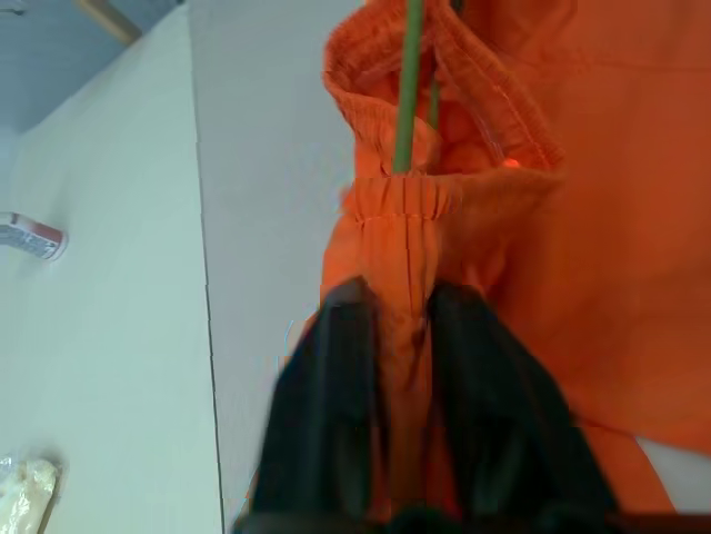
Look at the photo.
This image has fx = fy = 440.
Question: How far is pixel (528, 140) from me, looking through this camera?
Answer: 12.1 cm

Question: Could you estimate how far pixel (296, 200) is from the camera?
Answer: 33.5 cm

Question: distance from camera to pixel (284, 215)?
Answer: 33.5 cm

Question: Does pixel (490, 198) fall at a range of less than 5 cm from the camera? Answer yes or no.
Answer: no

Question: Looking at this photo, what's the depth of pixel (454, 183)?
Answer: 8.9 cm

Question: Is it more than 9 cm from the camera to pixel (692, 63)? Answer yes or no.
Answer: yes

